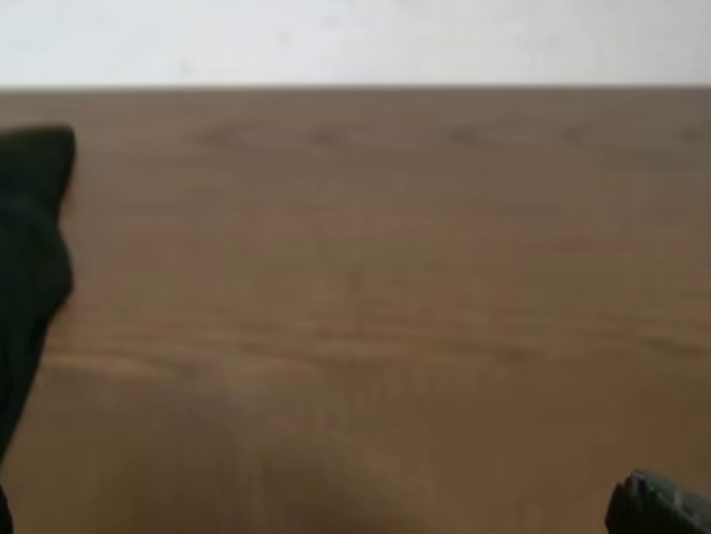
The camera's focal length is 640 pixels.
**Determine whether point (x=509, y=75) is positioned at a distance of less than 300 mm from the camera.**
No.

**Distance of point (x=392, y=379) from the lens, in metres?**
Point (x=392, y=379) sits about 0.307 m away.

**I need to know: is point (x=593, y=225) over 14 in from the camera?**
Yes.

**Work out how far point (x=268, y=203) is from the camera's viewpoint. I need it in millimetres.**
The camera is 426 mm from point (x=268, y=203).

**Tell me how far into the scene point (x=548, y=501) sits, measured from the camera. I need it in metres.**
Estimated at 0.260 m.

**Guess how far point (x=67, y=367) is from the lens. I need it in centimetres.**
The camera is 29.6 cm from point (x=67, y=367).

